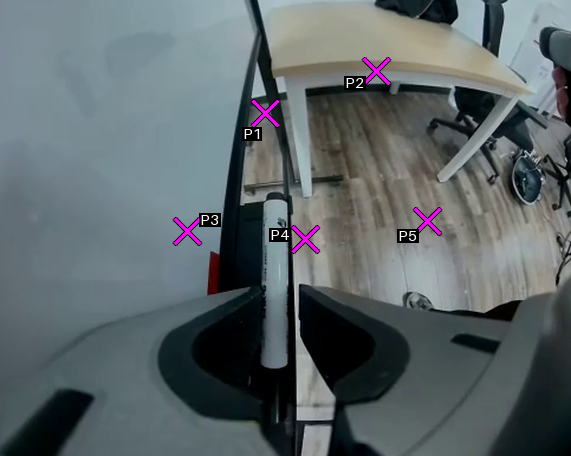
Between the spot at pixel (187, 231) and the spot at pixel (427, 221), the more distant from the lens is the spot at pixel (427, 221).
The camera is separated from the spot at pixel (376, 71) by 31.8 centimeters.
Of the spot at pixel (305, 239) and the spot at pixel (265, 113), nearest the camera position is the spot at pixel (305, 239).
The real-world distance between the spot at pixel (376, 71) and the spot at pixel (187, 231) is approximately 53.3 centimeters.
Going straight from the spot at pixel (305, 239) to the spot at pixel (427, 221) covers 72.9 centimeters.
